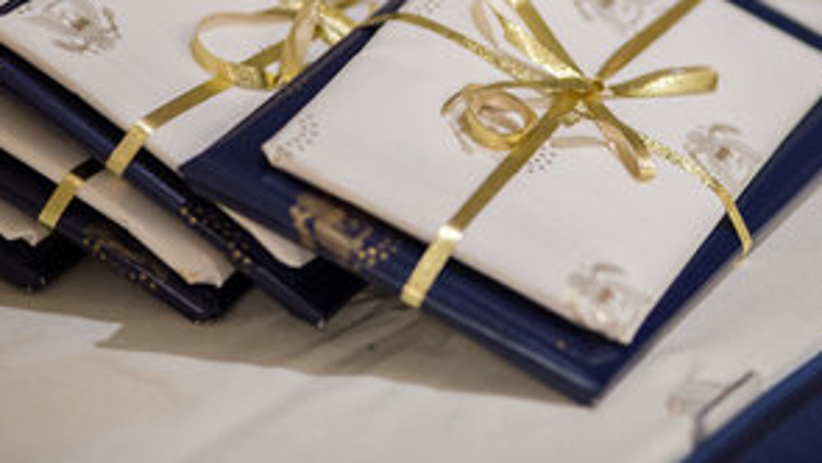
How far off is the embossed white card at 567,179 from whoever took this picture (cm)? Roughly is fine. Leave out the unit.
67
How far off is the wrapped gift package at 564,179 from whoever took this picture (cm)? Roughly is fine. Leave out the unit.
67
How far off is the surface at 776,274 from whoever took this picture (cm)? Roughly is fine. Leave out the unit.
69
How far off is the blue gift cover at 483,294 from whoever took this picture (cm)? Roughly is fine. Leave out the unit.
66
